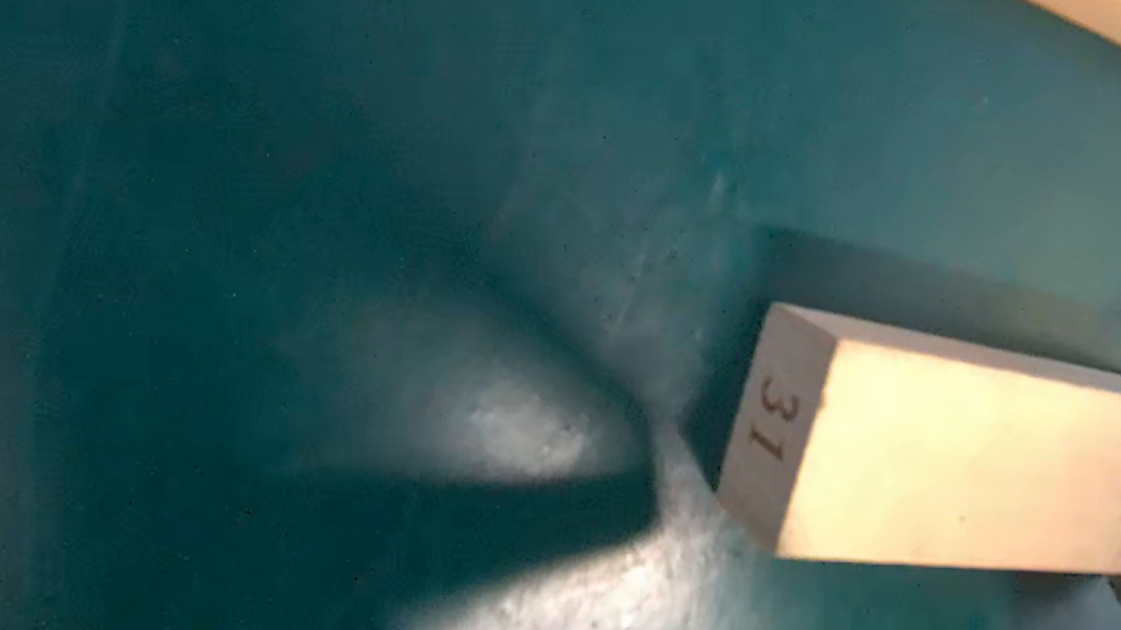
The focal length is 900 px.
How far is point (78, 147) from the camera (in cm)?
7.6
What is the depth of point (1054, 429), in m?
0.116
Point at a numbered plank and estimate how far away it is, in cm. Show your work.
Location: (913, 447)
Opposite edges: (949, 565), (995, 350)
Size in the image = √((995 − 949)² + (565 − 350)²) = 220 px
Physical size ≈ 2.6 cm
Depth = focal length × physical size ÷ size in the image = 900 × 2.6 ÷ 220 = 10.6 cm
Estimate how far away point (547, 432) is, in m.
0.101
